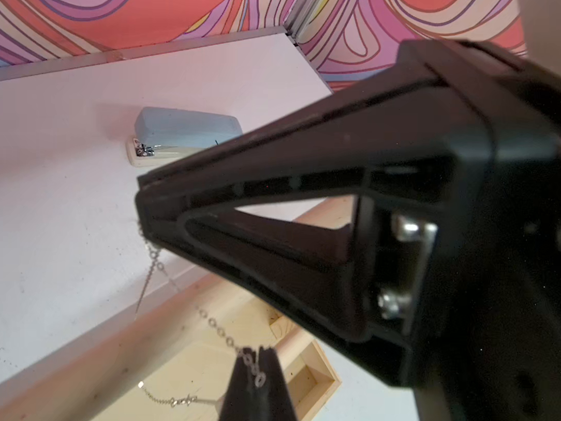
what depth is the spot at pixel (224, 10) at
576 mm.
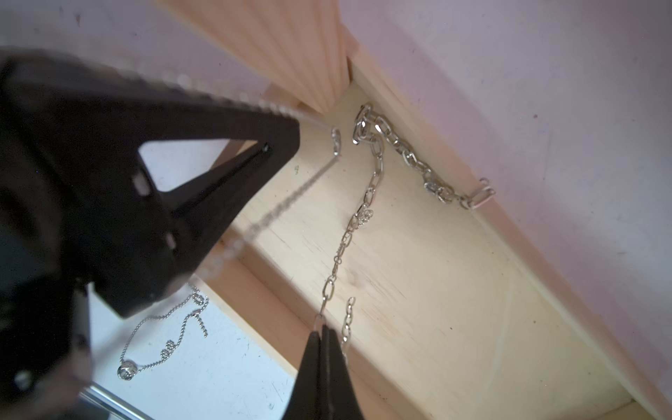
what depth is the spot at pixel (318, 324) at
178 mm.
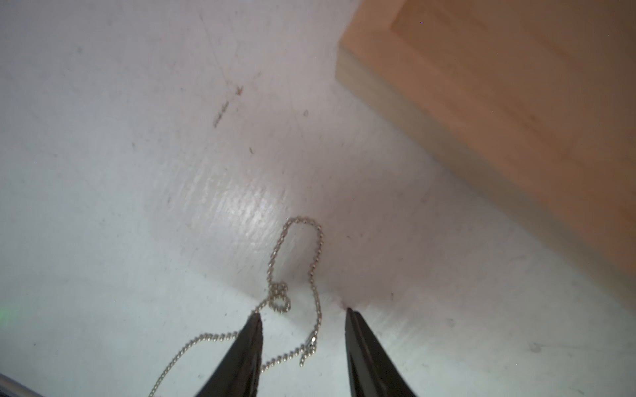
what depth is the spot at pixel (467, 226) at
87 mm.
